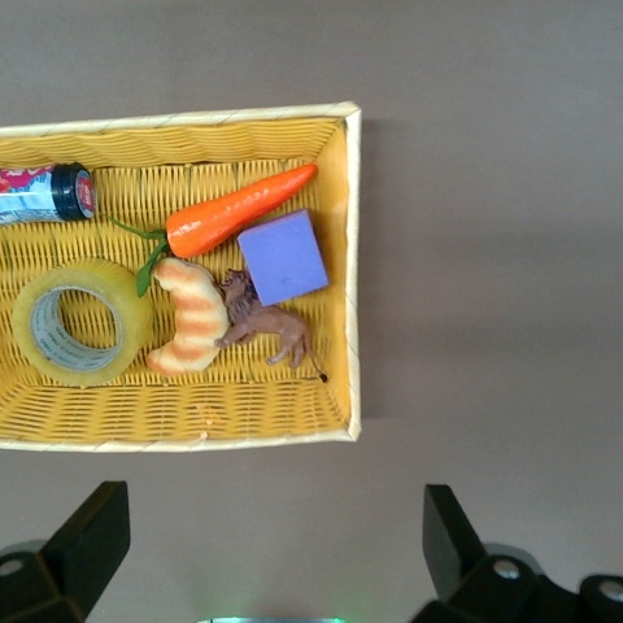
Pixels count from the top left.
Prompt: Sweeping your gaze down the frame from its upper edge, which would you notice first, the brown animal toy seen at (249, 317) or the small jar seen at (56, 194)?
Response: the small jar

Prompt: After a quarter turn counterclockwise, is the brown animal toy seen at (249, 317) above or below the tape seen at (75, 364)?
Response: above

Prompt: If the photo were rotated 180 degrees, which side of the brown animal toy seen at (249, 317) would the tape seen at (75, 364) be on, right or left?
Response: right

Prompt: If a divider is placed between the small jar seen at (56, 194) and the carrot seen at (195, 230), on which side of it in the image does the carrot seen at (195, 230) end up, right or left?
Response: right

